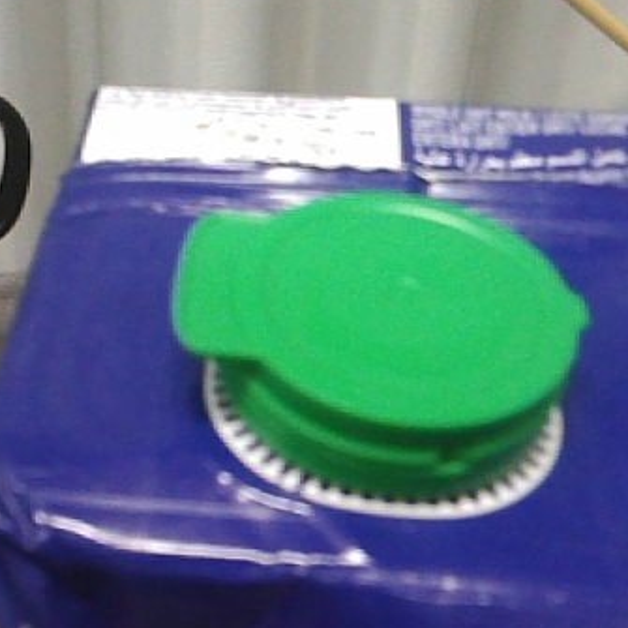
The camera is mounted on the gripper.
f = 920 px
**The green cap width?
[A] 33mm
[B] 15mm
[C] 10mm
[D] 22mm**
A

